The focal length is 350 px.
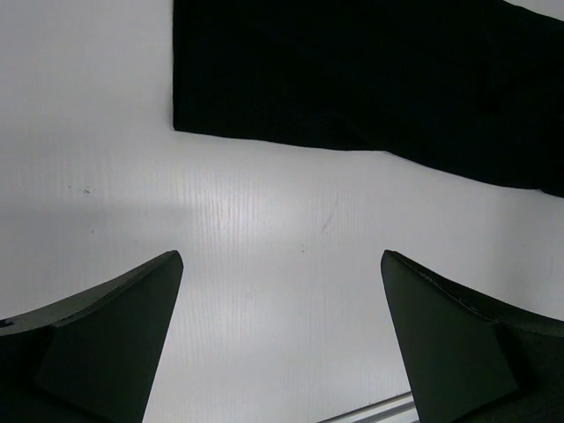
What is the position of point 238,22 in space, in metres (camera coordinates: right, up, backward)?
(-0.041, 0.176, -0.310)

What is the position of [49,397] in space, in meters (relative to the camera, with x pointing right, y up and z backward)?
(-0.047, -0.036, -0.068)

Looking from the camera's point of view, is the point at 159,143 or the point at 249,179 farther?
the point at 249,179

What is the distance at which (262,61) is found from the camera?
1.062 feet

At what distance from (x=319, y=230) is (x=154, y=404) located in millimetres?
229

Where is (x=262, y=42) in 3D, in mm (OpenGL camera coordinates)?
(-20, 163, -322)

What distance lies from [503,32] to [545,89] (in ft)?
0.41

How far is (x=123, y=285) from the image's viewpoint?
10.1cm

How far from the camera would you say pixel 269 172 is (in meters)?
0.34

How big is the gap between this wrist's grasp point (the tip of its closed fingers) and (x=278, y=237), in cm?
20.4

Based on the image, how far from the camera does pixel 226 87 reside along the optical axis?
0.31 metres

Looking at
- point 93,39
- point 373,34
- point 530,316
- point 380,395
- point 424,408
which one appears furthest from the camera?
point 380,395

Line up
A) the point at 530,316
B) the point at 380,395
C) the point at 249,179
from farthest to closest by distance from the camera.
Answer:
the point at 380,395 > the point at 249,179 > the point at 530,316

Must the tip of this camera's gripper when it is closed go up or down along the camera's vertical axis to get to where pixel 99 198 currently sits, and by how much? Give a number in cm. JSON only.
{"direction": "up", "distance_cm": 3.2}

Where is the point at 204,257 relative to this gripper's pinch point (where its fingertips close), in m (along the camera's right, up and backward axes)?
(-0.072, -0.021, -0.173)

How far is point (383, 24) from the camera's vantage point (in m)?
0.38

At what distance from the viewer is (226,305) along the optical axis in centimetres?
33.5

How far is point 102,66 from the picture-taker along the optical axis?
272mm

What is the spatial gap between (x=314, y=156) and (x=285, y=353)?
21.2 cm

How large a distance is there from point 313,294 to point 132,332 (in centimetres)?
29.0

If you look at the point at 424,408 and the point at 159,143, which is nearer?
the point at 424,408

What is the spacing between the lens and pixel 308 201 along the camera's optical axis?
0.36 metres

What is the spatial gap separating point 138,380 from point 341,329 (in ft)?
1.06

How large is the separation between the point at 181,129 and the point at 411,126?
0.27 meters

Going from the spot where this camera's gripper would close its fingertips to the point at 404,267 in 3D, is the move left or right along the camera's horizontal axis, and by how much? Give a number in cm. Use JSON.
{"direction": "right", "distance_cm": 4.5}

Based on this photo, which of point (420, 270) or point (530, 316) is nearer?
point (530, 316)

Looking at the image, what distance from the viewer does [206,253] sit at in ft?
1.06
